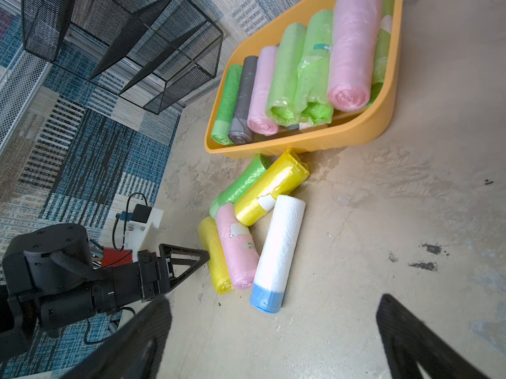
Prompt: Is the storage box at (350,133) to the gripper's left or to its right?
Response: right

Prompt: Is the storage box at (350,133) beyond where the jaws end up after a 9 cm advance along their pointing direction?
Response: yes

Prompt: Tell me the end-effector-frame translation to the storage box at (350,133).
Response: 8.6 cm right, then 3.2 cm up, then 17.9 cm forward

